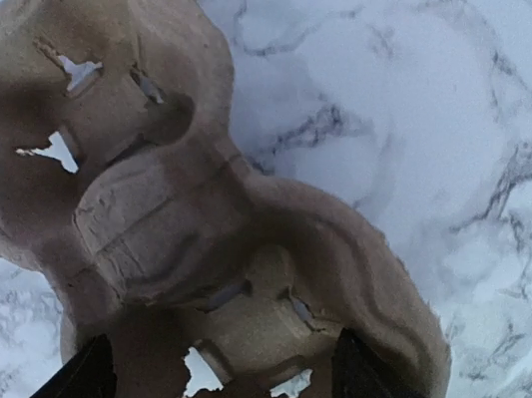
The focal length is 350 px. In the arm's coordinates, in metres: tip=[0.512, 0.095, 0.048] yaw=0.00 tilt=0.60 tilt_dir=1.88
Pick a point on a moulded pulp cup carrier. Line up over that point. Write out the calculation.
Moulded pulp cup carrier: at (178, 203)
Going straight down, the gripper lands at: (235, 331)
Gap right in the picture ≈ -0.010 m
Gap up in the picture ≈ 0.045 m
Picture right, in the arm's axes = (cos(yaw), sin(yaw)) = (cos(0.00), sin(0.00)) = (1.000, 0.000)
Picture up, in the arm's axes = (-sin(yaw), cos(yaw)) = (0.000, 1.000)
Move = gap right × picture right + gap up × picture up = -0.010 × (1.000, 0.000) + 0.045 × (0.000, 1.000) = (-0.010, 0.045) m
New position = tip + move = (0.512, 0.095) + (-0.010, 0.045) = (0.502, 0.140) m
Length of the move = √((-0.010)² + 0.045²) = 0.046 m
Lined up already (within 0.02 m)? 0.046 ≥ 0.02, so no
